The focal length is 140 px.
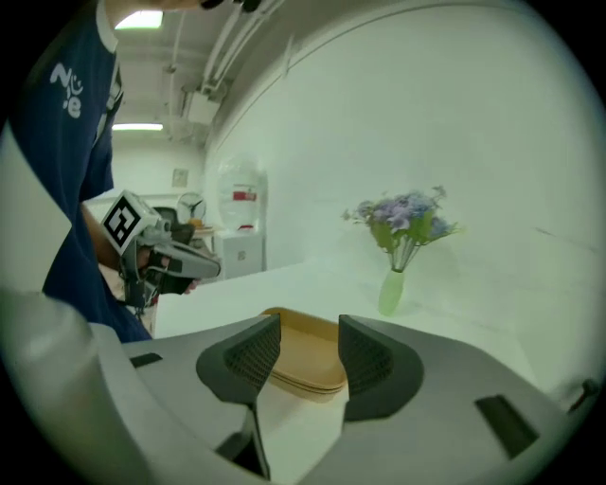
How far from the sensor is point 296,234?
76.4 cm

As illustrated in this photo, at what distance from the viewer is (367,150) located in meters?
0.441

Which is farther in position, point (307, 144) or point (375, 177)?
point (307, 144)

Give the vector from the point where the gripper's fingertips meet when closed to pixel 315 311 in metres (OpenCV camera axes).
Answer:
(0.035, 0.125, 0.254)

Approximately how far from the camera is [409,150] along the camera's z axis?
34.4 cm

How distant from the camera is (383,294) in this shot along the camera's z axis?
0.353 metres

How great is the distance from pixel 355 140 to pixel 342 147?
0.063 meters

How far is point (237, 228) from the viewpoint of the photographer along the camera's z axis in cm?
94.0

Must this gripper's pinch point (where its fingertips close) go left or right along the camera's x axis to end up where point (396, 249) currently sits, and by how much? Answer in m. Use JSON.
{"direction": "right", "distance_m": 0.225}

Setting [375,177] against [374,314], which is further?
[375,177]

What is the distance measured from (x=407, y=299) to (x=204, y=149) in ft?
17.777

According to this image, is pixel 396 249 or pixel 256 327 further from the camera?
pixel 396 249

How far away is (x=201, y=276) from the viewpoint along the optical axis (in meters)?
0.184

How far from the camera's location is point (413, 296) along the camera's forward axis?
388 millimetres

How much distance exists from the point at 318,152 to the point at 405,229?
553mm

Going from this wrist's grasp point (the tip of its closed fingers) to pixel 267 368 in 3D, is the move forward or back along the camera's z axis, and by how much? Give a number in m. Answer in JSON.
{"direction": "back", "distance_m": 0.024}

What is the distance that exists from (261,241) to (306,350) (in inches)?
34.66

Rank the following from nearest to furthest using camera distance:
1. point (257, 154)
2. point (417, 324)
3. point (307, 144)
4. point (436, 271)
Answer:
1. point (417, 324)
2. point (436, 271)
3. point (307, 144)
4. point (257, 154)

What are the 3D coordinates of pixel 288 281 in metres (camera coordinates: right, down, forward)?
(-0.063, 0.135, 0.509)

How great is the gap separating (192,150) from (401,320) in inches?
214.24

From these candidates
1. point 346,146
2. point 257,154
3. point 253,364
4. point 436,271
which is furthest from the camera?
point 257,154

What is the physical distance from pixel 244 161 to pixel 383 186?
87.2cm

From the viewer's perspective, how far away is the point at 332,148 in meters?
0.543

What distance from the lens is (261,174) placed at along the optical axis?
38.43 inches

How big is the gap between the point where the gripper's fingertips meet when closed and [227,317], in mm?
288

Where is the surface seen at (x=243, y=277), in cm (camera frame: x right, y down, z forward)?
(-23.4, 12.2, 50.8)

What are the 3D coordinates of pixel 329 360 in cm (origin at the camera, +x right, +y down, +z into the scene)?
(4.2, 20.4, 21.0)
